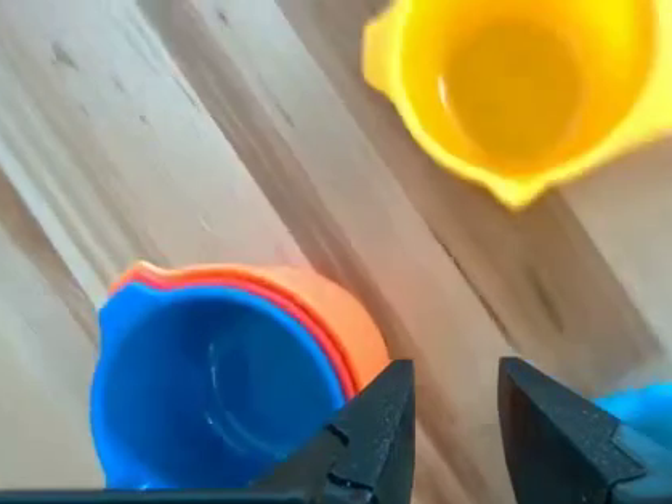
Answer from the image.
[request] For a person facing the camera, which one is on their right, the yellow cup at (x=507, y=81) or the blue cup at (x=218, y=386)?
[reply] the blue cup
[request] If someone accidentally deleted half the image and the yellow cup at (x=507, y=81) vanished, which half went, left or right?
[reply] right
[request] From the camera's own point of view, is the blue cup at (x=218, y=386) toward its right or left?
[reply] left
